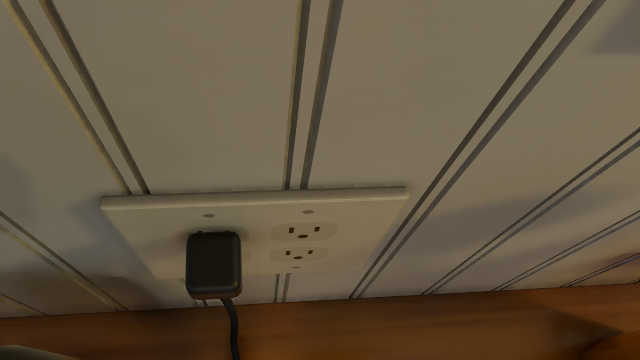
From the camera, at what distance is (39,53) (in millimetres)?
146

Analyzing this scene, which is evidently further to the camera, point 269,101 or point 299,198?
point 299,198

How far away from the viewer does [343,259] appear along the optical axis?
0.34m

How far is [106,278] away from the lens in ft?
1.22

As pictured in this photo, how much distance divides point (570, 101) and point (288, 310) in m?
0.35

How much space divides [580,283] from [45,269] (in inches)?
17.30

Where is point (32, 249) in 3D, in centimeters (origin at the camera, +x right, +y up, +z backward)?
(-15.4, -3.7, -30.4)

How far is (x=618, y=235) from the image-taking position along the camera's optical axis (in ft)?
1.19

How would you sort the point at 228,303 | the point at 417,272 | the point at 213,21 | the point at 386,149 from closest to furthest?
the point at 213,21 < the point at 386,149 < the point at 228,303 < the point at 417,272

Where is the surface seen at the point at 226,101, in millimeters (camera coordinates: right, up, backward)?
(-29, 24, -173)

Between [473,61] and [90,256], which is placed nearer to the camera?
[473,61]

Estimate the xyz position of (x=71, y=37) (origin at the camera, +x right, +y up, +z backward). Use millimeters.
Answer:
(-61, 35, -140)

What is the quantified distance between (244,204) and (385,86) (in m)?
0.10

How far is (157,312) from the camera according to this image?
480 millimetres

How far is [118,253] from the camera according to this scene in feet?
1.05

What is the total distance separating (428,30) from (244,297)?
356 mm

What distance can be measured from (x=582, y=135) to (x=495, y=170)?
3.9 cm

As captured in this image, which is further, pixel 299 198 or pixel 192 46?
pixel 299 198

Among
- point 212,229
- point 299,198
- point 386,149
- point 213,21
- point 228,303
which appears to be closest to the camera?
point 213,21

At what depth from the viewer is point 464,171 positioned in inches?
9.48

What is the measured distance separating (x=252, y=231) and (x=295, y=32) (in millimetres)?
148

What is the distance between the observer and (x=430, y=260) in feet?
1.27

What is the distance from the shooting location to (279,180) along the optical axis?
9.27 inches
